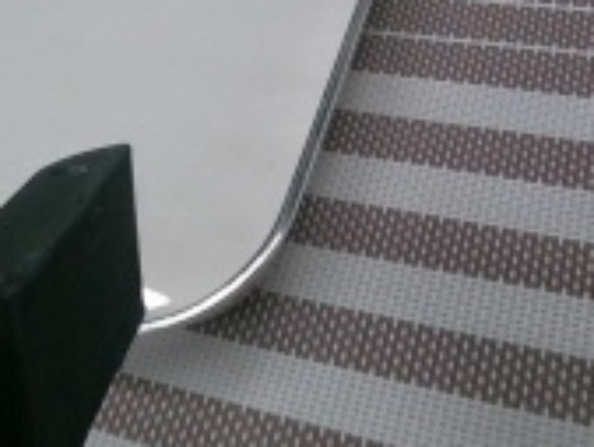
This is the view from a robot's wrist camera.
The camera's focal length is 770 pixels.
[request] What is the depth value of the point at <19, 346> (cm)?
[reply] Its depth is about 6.8 cm.
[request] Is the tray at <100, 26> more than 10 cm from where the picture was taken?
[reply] Yes.
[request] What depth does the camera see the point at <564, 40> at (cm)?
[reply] It's 16.5 cm away.
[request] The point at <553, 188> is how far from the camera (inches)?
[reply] About 5.9 in.
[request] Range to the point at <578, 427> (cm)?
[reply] That's 13.0 cm.
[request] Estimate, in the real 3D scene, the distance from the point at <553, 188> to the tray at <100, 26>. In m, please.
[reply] The distance is about 0.123 m.
